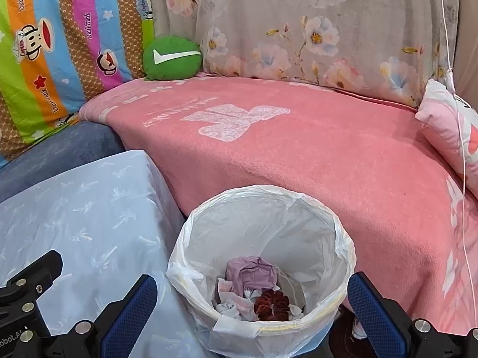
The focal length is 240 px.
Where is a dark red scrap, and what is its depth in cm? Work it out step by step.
Pixel: (272, 305)
Edges: (253, 305), (289, 305)
Size in pixels = 289 − 253 = 36 px
Real size ≈ 6.7 cm
Distance = focal length × real size ÷ size in pixels = 240 × 6.7 ÷ 36 = 44.7 cm
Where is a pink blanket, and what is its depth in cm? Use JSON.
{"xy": [327, 170], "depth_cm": 40.4}
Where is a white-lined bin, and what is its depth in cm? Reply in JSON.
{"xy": [327, 223], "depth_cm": 35.3}
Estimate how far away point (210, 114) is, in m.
0.615
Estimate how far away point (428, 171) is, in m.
0.408
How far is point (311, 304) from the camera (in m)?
0.424
